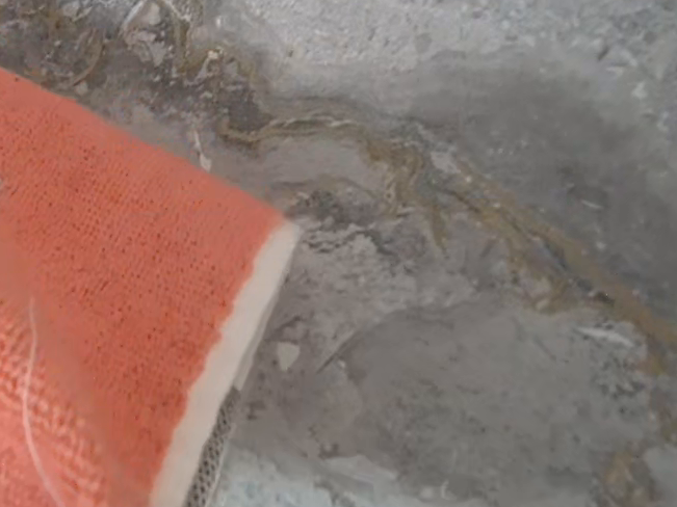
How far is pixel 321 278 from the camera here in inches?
6.70

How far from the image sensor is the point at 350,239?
17.1 cm

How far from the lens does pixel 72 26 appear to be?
0.167 metres

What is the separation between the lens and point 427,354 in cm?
17.2

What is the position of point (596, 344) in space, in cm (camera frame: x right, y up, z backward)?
(5.1, -1.7, -17.5)

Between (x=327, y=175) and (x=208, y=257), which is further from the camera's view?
(x=327, y=175)

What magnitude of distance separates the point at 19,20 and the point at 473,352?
0.134 meters

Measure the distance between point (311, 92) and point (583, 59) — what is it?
0.060 metres

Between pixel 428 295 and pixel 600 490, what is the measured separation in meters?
0.049

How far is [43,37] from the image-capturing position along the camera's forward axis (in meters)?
0.166

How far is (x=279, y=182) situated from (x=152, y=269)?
52mm

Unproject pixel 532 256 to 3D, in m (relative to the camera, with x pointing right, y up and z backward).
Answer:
(0.039, 0.000, -0.175)

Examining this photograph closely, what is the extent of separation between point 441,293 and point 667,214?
0.159 ft

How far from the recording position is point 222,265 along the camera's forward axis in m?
0.133

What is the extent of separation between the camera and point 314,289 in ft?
0.557

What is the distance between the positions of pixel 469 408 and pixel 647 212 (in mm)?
55

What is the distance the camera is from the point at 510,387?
0.567 feet

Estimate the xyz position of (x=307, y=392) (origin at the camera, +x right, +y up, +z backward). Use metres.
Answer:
(-0.009, -0.029, -0.168)

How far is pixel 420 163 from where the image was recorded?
17.4 centimetres

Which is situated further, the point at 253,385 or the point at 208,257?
the point at 253,385
